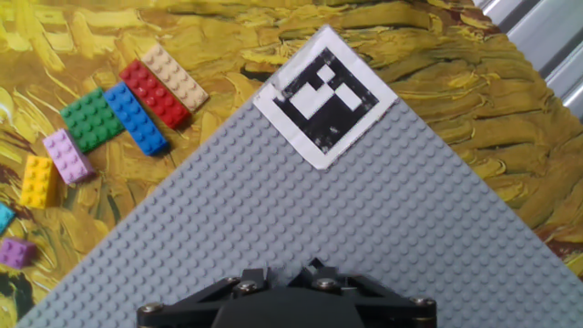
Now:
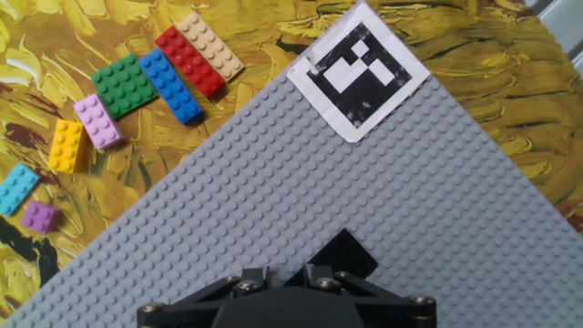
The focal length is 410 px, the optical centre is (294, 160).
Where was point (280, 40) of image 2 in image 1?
[243, 68]
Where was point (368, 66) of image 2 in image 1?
[334, 91]
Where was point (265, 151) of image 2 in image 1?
[234, 180]
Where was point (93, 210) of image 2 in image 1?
[66, 244]
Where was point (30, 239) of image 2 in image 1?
[7, 273]
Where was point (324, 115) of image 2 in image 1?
[292, 142]
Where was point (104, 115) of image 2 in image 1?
[72, 149]
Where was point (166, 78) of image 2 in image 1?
[130, 111]
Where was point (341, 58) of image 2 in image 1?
[307, 84]
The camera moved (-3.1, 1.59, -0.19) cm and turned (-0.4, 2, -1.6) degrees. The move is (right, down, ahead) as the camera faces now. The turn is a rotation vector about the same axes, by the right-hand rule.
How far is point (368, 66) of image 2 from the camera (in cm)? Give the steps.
In image 1: (334, 91)
Lens distortion: small
Corrected for the turn = (334, 91) rotated by (0.4, -2, 1.6) degrees = (322, 89)
Shift in x = 322 - 368 = -46 px
Pixels from centre = 322 - 294 = 28 px
Depth = (focal length * move right - pixels from centre * move ahead) / shift = (410 * (-3.1) - 28 * (-0.19)) / (-46) = (-1271 - (-5.32)) / (-46) = -1265.68 / (-46) = 27.5 cm
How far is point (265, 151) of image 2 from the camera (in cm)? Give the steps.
In image 1: (234, 180)
Lens distortion: small
Corrected for the turn = (234, 180) rotated by (0.4, -2, 1.6) degrees = (219, 175)
Shift in x = 219 - 265 = -46 px
Pixels from centre = 219 - 294 = -75 px
Depth = (focal length * move right - pixels from centre * move ahead) / shift = (410 * (-3.1) - (-75) * (-0.19)) / (-46) = (-1271 - 14.25) / (-46) = -1285.25 / (-46) = 27.9 cm
